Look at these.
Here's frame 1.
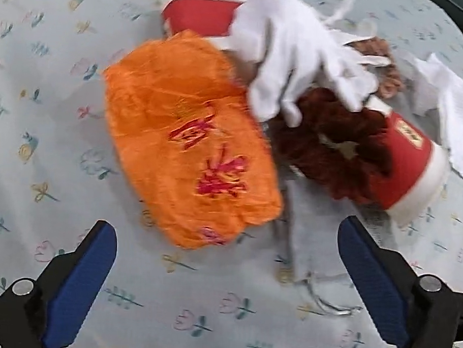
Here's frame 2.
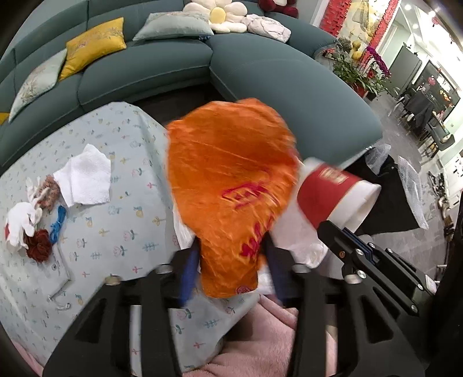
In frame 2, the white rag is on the left.
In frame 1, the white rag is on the right.
